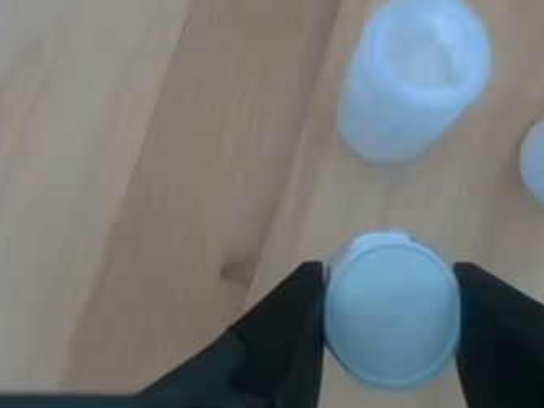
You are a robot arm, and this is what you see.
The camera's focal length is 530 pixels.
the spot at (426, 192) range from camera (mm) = 179
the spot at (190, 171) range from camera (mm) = 226
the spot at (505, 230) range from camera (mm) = 177
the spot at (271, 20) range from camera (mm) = 235
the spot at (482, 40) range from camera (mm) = 125
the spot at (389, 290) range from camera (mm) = 97
